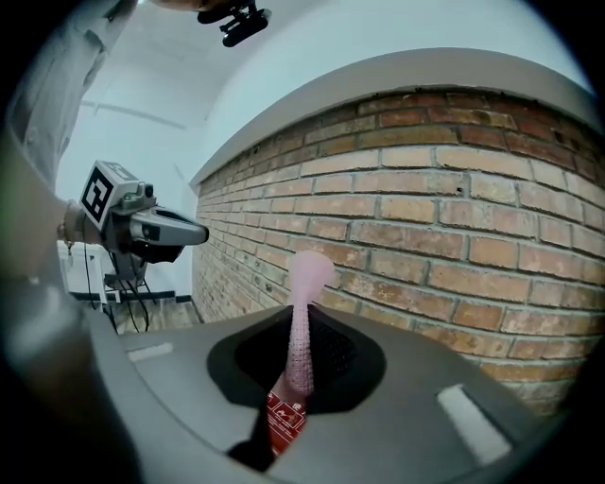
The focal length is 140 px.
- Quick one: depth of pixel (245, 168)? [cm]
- 68.3 cm
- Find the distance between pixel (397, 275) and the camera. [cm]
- 24.7 cm
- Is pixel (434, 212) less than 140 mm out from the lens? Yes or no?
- no
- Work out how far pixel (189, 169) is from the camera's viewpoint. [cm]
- 132.3 cm
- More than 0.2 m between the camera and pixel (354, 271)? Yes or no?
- yes
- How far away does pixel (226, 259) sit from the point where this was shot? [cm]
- 74.5 cm
